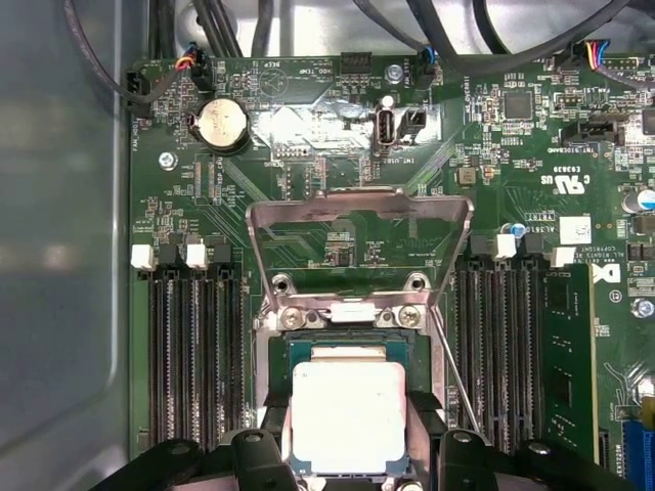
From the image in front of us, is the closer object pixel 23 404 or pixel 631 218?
pixel 23 404

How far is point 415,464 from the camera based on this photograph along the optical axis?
138 millimetres

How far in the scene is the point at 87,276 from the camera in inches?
5.65

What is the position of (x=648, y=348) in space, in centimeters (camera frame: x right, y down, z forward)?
(13.4, 4.0, 16.6)

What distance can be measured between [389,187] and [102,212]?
4.43 inches

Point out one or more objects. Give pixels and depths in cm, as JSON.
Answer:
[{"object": "green module", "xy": [567, 348], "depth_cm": 14.5}, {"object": "motherboard socket", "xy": [344, 319], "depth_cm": 16.2}, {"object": "cpu", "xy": [348, 409], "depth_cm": 15.0}, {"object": "thin socket lever", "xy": [456, 368], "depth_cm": 14.9}]

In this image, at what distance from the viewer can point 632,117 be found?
170 mm

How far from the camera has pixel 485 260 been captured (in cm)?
15.9

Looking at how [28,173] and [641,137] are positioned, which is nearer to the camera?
[28,173]

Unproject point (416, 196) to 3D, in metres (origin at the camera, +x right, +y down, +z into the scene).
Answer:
(0.037, -0.023, 0.168)

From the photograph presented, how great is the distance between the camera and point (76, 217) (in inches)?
5.41

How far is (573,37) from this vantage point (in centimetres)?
16.0

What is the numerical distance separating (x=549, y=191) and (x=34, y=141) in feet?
0.612

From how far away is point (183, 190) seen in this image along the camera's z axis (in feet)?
0.553

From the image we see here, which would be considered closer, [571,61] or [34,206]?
[34,206]

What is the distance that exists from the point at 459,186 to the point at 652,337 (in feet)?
0.333

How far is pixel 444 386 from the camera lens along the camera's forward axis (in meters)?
0.164

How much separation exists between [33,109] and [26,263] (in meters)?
0.045
